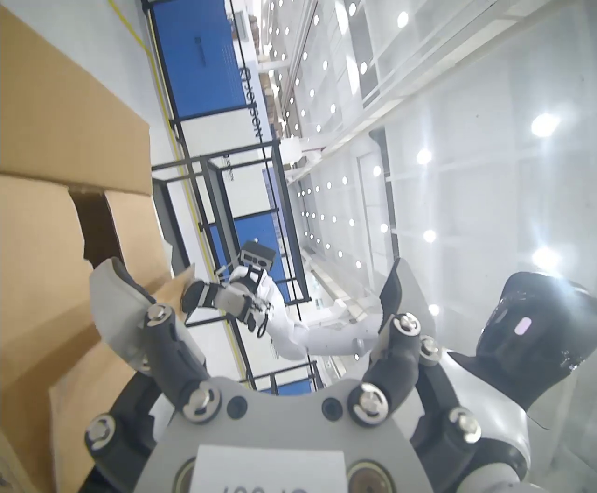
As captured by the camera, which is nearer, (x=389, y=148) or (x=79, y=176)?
(x=79, y=176)

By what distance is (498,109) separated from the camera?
11.017ft

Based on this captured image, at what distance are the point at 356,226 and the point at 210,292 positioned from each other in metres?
6.809

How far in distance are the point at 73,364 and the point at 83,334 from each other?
0.086 ft

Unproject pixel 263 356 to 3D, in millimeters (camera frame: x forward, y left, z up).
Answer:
(3463, 337, -1652)

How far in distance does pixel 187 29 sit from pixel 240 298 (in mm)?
3614

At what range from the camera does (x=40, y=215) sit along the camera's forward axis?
0.531 ft

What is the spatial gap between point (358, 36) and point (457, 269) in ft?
17.281

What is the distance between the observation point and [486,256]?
409.9 cm

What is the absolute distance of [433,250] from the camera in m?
5.031

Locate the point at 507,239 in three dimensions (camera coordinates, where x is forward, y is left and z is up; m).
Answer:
(3.727, -3.920, 0.190)

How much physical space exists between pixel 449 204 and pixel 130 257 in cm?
565.6

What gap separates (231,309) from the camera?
0.409 metres

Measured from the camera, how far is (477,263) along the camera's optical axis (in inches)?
167.93

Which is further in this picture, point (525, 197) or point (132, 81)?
point (525, 197)

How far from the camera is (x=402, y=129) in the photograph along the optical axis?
505.6 cm

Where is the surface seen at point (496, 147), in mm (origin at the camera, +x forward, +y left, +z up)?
(3548, -3581, 1751)

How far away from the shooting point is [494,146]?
3.566 m

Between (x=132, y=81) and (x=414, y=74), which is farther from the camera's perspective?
(x=414, y=74)

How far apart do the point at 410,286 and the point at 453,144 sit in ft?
18.333

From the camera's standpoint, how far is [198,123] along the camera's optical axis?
2.798m

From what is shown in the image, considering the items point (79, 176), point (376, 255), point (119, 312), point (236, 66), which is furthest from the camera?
point (376, 255)

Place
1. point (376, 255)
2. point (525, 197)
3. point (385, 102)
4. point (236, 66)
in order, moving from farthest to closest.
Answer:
point (376, 255), point (385, 102), point (525, 197), point (236, 66)
